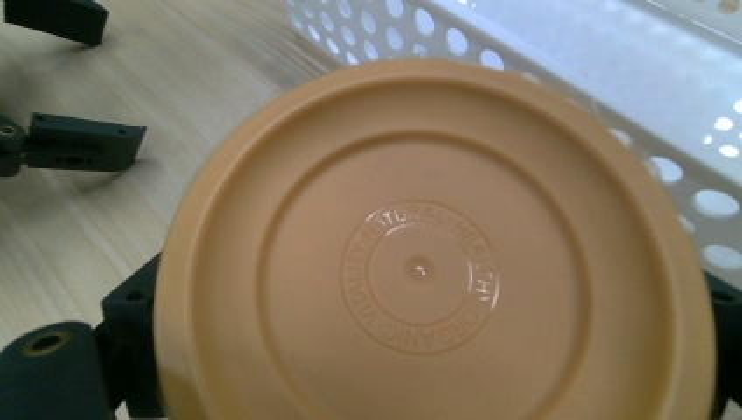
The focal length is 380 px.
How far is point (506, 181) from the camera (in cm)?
7.8
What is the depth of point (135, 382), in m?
0.066
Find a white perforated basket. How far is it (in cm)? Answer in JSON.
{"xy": [639, 58], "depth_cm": 20.1}
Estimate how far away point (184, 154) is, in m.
0.185
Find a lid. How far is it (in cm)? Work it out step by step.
Position in the image: (429, 266)
Edge pixels: (168, 239), (686, 239)
Size in the image = 686 - 168 = 518 px
True size ~ 9.3 cm
Depth = focal length * true size / size in the image = 380 * 9.3 / 518 = 6.8 cm
